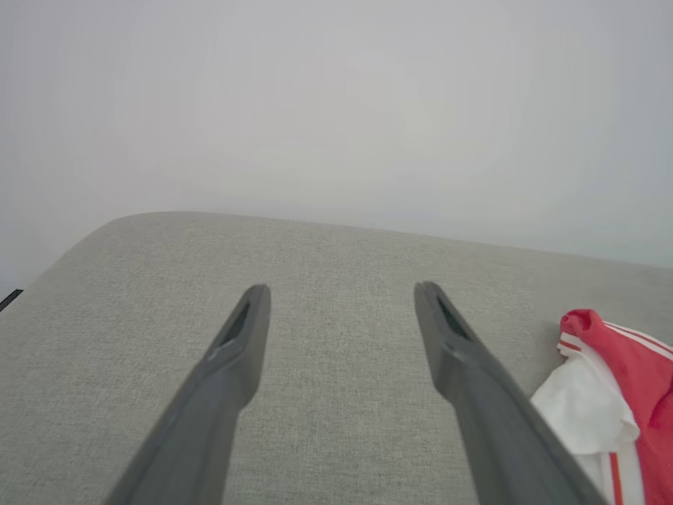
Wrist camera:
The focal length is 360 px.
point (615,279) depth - 39.1 centimetres
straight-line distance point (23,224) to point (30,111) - 21.6 centimetres
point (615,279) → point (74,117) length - 74.1 centimetres
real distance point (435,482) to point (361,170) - 43.8 centimetres
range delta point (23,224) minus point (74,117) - 10.6 centimetres
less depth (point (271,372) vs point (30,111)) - Point (271,372)
